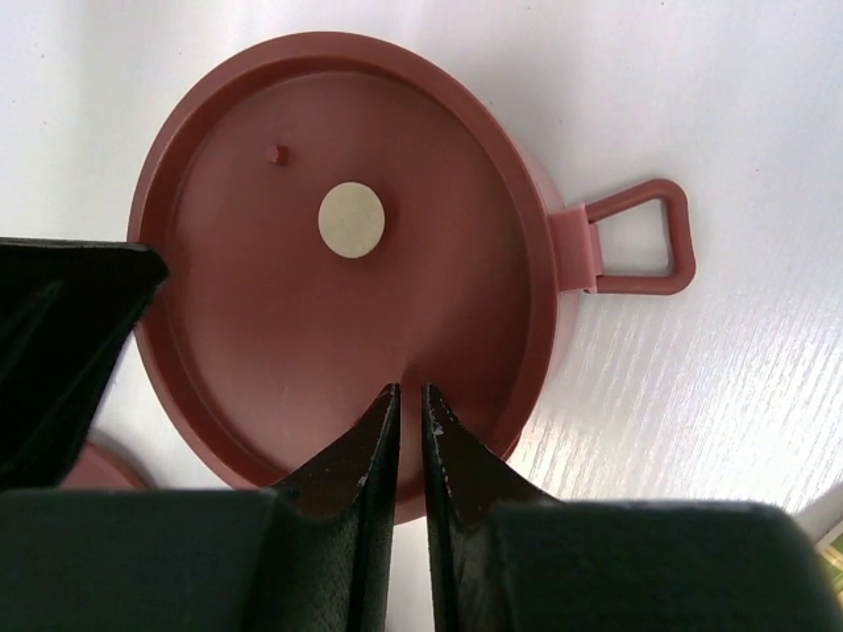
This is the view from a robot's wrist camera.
Along the gripper's pointing direction, the red lid at 273,335 lies ahead of the fingertips by 1 inch.
The left/right displacement of the looped handle relative to the tool tip is 3 inches right.
Looking through the camera, the looped handle is about 7 inches away.
Relative to my fingers, the red lid at 273,335 is on my left.
